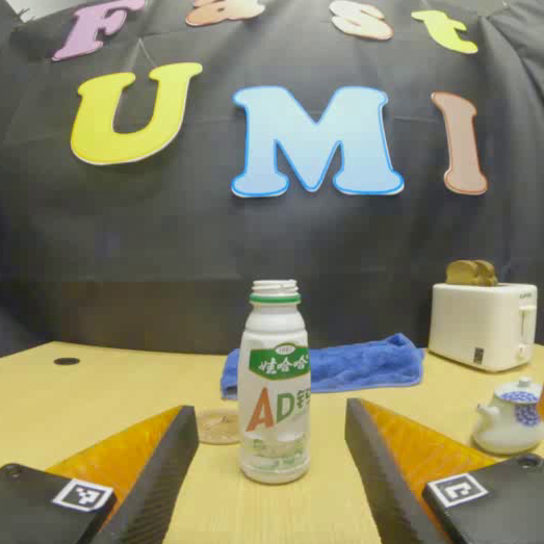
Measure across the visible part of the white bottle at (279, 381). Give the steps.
Physical span ≈ 5.6 cm
Edges: (238, 381), (310, 381)
Span in pixels = 310 - 238 = 72 px
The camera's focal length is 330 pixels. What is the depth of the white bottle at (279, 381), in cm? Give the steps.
Depth = focal length * physical span / span in pixels = 330 * 5.6 / 72 = 25.7 cm
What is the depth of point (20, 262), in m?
0.68
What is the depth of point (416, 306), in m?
0.68
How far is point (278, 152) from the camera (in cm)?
67.5
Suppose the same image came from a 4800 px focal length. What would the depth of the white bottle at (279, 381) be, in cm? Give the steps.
Depth = focal length * physical span / span in pixels = 4800 * 5.6 / 72 = 373.3 cm
